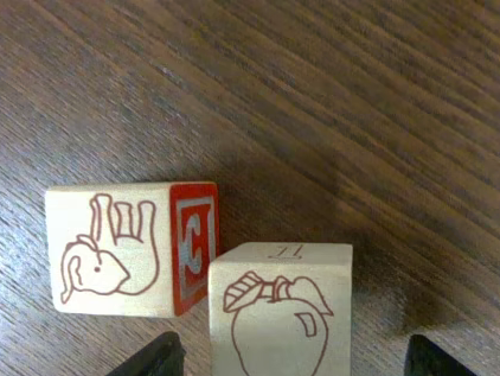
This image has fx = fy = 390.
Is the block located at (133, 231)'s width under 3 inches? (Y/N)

Y

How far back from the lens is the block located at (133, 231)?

3.3 inches

